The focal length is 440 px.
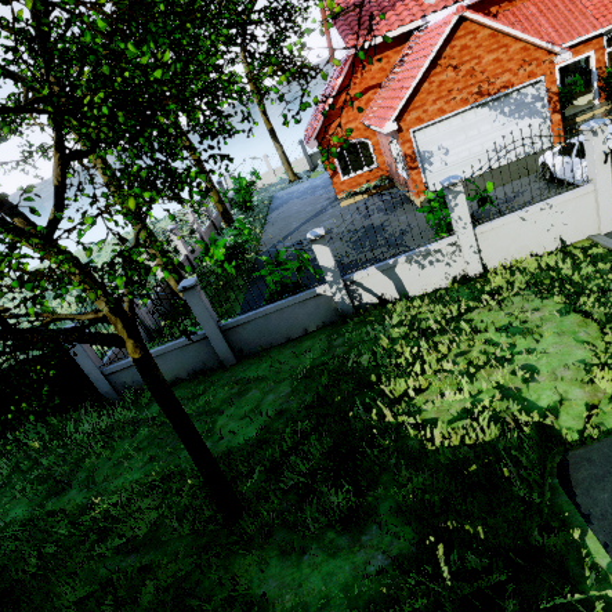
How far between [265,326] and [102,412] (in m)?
4.59

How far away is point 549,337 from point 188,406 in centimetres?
770

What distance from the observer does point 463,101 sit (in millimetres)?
16077

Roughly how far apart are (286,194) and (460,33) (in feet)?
60.6

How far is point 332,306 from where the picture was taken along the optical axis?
11.1 metres

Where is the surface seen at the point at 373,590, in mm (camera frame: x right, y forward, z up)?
(781, 4887, -3244)

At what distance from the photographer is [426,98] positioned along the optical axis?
16.0 metres

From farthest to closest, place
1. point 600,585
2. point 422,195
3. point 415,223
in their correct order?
point 422,195 > point 415,223 > point 600,585

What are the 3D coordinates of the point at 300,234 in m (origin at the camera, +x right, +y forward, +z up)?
(-0.19, 21.07, 3.36)

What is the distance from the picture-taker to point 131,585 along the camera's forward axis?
21.1 feet

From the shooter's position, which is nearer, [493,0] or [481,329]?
[481,329]

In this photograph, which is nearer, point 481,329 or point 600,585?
point 600,585

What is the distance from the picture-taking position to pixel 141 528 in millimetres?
7310

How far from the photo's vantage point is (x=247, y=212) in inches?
1216

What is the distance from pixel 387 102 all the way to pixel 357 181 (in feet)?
19.1

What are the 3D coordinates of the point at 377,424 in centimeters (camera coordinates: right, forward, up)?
(118, 700, -192)

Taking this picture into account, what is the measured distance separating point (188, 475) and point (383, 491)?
3.82 meters

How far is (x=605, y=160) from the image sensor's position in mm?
9427

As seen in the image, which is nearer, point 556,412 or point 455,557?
point 455,557

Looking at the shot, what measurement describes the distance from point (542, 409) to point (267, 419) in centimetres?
490

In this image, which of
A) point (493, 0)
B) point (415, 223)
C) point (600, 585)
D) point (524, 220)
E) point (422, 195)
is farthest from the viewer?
point (493, 0)

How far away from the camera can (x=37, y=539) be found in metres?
8.07

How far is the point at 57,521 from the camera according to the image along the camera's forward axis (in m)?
8.48
